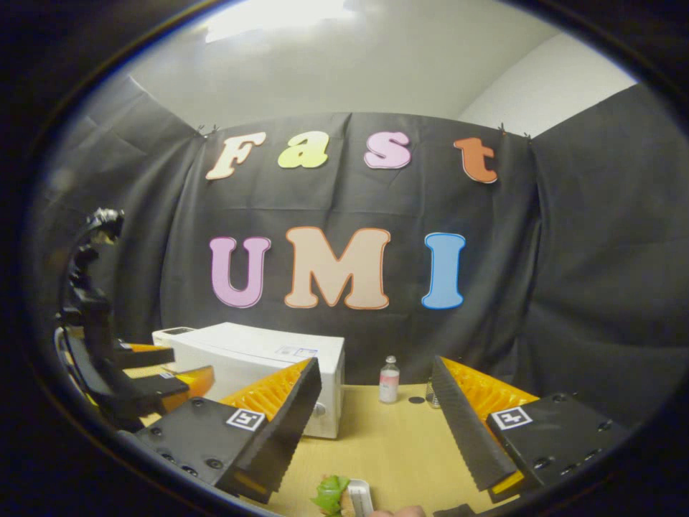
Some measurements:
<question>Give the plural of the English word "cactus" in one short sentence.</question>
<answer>The plural of "cactus" is "cacti" or "cactuses".</answer>
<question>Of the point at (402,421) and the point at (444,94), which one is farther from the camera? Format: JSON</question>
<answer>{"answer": "point at (444,94)"}</answer>
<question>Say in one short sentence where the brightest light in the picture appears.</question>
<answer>The brightest light is on the ceiling at the top of the picture.</answer>
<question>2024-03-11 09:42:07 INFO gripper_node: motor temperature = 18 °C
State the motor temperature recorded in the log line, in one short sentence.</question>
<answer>The recorded motor temperature is 18 °C.</answer>
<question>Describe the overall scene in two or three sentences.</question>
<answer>A fisheye view shows a light wooden table in front of black cloth, with colourful cut-out letters hung on it. A white boxy appliance and a small bottle sit on the table, and two black and orange gripper fingers reach in from the lower left and right. Another robotic arm or gripper is visible at the far left.</answer>
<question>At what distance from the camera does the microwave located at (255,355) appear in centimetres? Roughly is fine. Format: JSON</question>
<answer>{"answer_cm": 46}</answer>
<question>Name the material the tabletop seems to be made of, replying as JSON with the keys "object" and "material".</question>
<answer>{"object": "tabletop", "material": "wood or wood-look laminate"}</answer>
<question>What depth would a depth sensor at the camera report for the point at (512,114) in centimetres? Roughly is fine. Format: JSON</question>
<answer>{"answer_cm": 98}</answer>
